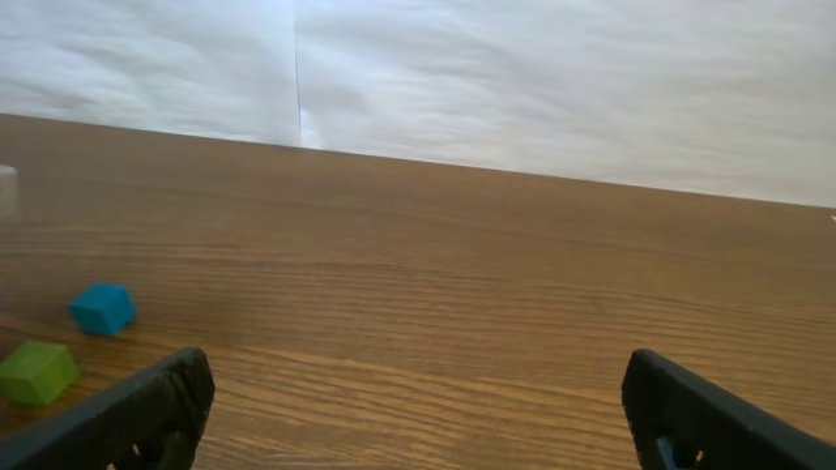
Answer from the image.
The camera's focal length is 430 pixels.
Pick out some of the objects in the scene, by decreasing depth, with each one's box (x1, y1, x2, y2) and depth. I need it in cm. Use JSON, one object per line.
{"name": "white object", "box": [0, 0, 299, 145], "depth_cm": 59.7}
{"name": "white object", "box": [297, 0, 836, 206], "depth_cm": 54.8}
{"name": "blue cube", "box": [69, 282, 135, 334], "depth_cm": 30.6}
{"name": "green cube", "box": [0, 341, 78, 406], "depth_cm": 25.3}

